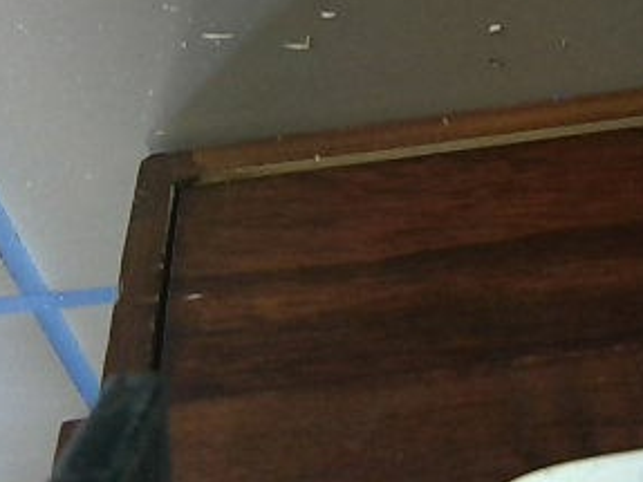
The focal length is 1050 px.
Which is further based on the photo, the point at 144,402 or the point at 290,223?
the point at 290,223

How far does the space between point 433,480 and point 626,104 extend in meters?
0.132

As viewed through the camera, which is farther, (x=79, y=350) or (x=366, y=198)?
(x=79, y=350)

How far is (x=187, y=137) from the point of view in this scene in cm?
32.7

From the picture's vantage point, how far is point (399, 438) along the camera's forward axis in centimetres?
24.9

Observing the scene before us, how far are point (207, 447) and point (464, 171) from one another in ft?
0.347

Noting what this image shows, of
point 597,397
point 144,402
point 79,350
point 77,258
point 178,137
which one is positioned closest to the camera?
point 144,402

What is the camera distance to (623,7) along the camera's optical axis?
0.941ft

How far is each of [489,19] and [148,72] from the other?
10.0cm

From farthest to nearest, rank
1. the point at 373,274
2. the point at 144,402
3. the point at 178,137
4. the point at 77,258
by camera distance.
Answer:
the point at 77,258 → the point at 178,137 → the point at 373,274 → the point at 144,402

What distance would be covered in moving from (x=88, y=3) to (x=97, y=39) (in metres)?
0.013

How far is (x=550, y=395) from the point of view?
0.817ft

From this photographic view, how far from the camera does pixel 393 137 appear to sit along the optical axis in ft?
1.028

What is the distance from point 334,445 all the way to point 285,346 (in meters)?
0.033

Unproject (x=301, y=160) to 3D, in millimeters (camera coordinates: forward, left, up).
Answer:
(315, 6, 24)

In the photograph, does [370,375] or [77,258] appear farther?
[77,258]

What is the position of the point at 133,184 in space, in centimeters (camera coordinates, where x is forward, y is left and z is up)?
(34.4, 6.0, 1.8)

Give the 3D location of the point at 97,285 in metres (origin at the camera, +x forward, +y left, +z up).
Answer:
(0.385, 0.079, -0.015)

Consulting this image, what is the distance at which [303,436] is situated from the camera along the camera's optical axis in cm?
25.5

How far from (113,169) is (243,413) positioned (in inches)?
4.33

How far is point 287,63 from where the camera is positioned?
30.3cm

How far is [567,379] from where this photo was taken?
0.823 feet

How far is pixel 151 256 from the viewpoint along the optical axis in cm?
30.1
